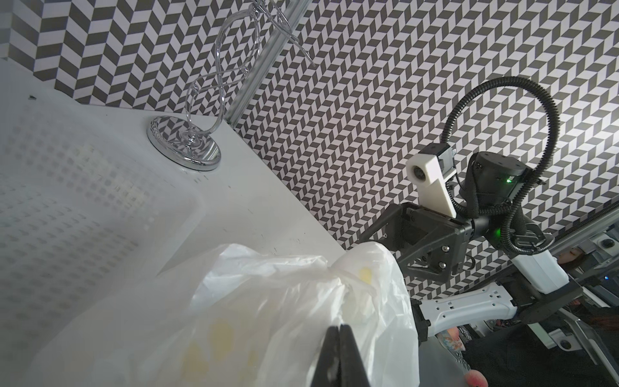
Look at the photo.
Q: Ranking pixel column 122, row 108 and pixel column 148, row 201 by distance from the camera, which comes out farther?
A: pixel column 122, row 108
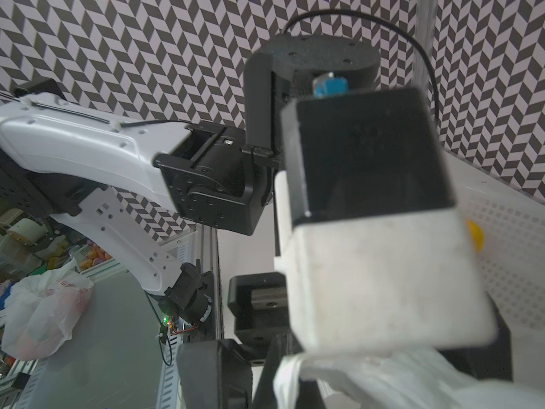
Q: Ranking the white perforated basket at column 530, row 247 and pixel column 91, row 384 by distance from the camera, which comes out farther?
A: pixel column 91, row 384
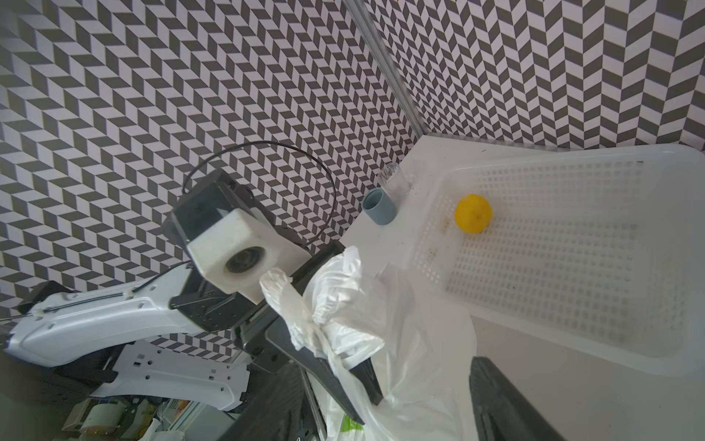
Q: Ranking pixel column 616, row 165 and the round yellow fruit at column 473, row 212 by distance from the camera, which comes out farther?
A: the round yellow fruit at column 473, row 212
